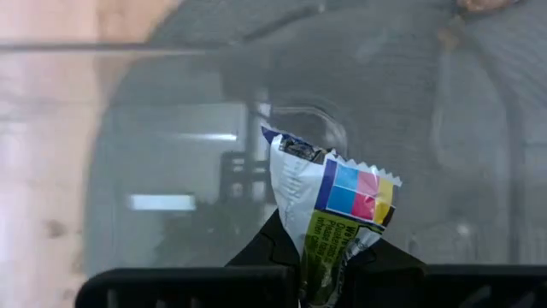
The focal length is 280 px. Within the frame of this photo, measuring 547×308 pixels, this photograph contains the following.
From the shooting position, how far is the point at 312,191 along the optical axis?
7.0 cm

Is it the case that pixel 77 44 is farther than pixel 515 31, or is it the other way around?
pixel 77 44

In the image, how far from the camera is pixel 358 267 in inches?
2.26

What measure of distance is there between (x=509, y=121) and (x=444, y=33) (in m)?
0.057

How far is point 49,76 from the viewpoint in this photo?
0.167 m

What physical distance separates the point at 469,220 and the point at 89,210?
8.98 inches

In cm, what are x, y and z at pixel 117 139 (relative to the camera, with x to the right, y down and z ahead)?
(-9.6, -1.1, 16.7)

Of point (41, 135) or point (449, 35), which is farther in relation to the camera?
point (41, 135)

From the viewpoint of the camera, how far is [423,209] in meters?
0.154

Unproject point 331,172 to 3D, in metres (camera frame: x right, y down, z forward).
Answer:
(0.014, 0.004, 0.070)

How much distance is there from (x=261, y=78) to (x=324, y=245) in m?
0.110

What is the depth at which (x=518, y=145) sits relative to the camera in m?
0.146

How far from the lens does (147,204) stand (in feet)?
0.558

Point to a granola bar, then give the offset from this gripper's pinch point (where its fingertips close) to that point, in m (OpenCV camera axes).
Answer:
[329, 213], offset (0.003, -0.005, -0.041)

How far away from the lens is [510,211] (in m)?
0.150

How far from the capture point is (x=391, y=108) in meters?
0.149

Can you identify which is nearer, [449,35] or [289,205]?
[289,205]

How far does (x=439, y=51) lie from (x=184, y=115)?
143 mm
